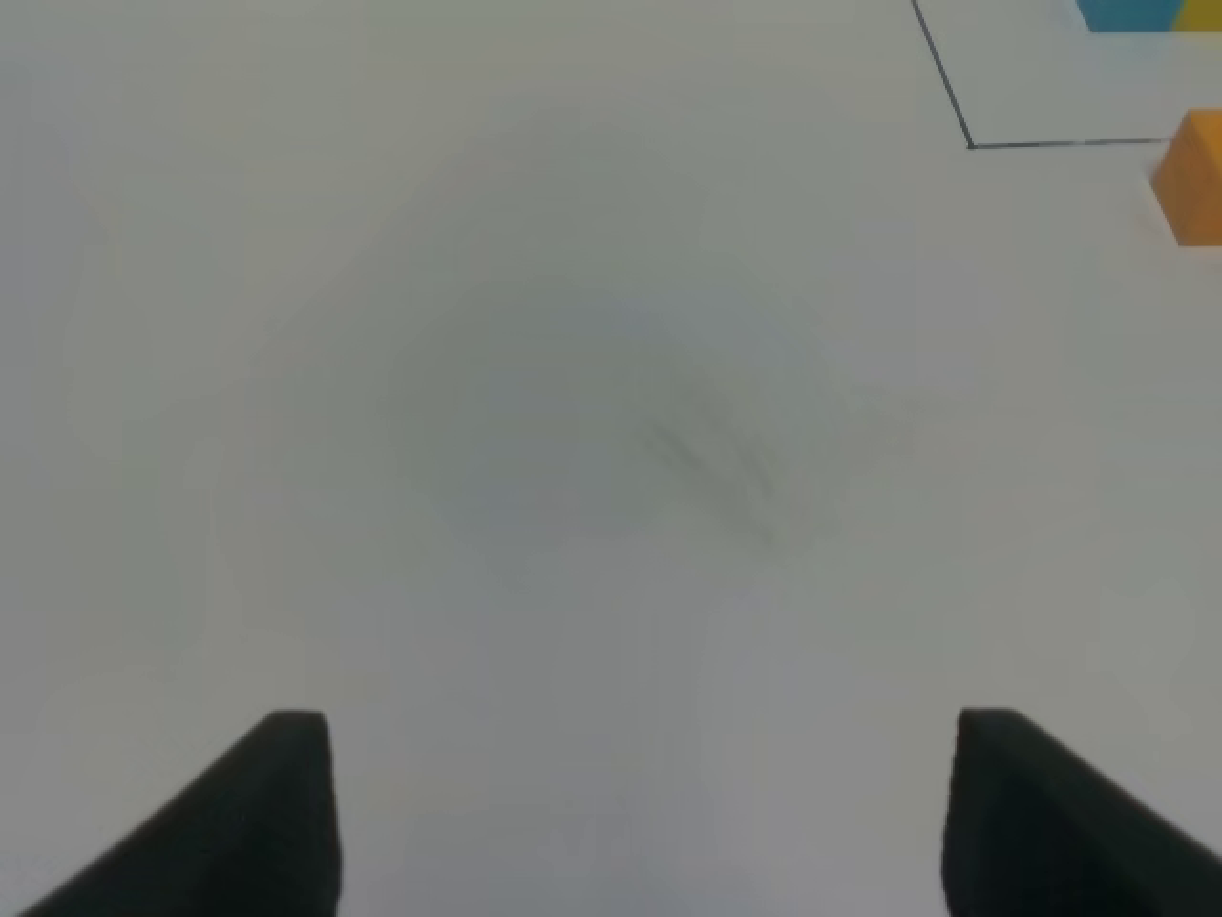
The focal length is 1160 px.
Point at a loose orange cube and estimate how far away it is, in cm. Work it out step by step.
Location: (1192, 176)
Edges: (1186, 115), (1186, 245)
Span in the image = 245 - 115 = 130 px
Actual span ≈ 5.4 cm
Depth = focal length × actual span / span in the image = 1160 × 5.4 / 130 = 48.2 cm
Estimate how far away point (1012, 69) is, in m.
0.559
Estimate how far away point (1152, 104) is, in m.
0.548
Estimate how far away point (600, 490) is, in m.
0.417
